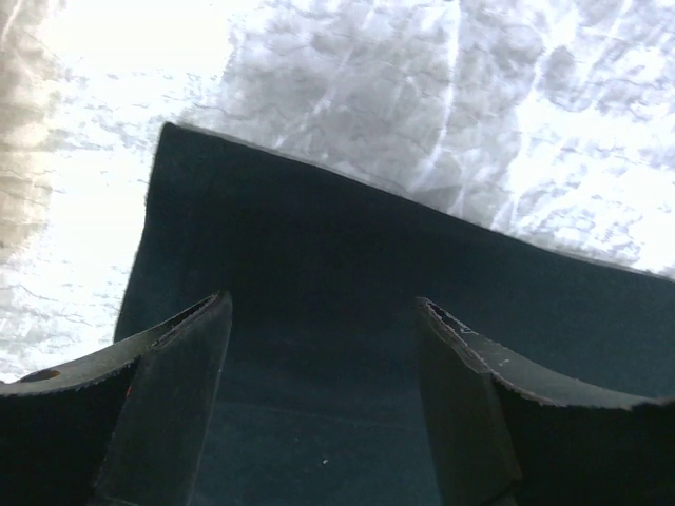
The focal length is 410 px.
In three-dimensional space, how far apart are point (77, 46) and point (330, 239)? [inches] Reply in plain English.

Point (77, 46) and point (330, 239) are 4 in apart.

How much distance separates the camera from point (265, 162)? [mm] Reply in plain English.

From where the picture was taken, point (265, 162) is about 146 mm away.

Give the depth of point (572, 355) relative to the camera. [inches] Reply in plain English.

The z-distance from the camera to point (572, 355) is 8 in.

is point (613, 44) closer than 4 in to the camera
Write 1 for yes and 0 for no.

0

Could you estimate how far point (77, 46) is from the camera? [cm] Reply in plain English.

From the lens, point (77, 46) is about 13 cm away.

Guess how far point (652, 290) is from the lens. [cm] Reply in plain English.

Point (652, 290) lies at roughly 19 cm from the camera.

